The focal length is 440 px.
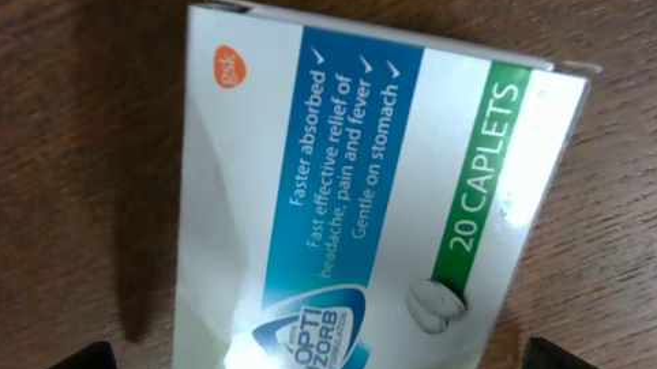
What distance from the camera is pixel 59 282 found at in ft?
0.34

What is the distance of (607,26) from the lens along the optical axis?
0.08m

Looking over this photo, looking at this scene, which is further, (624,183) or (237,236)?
(624,183)

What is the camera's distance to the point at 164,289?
10.3cm

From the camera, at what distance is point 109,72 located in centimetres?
8.9

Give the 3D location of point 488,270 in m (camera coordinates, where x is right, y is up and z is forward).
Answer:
(0.024, -0.013, 0.066)

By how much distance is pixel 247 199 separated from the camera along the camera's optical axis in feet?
0.21

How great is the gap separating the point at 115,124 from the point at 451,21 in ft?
0.23

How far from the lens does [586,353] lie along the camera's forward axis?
103 millimetres

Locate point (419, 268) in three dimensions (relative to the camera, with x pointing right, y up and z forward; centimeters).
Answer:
(1.4, -1.3, 6.6)

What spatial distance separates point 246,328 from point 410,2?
0.212 feet

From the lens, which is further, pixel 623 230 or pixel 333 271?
pixel 623 230

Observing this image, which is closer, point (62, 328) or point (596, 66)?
point (596, 66)

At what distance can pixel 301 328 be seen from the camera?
0.07 metres

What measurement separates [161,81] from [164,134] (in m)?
0.01

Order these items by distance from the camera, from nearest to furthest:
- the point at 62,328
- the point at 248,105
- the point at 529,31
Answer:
1. the point at 248,105
2. the point at 529,31
3. the point at 62,328

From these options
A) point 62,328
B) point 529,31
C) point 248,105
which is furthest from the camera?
point 62,328

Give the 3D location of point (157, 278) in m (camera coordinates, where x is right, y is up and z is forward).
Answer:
(-0.040, -0.022, 0.102)

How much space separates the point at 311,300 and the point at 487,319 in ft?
0.09

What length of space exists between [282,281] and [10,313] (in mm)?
85

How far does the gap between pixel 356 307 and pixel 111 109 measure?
0.06 m

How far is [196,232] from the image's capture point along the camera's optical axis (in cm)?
6.7

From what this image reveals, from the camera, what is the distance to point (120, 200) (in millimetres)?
96
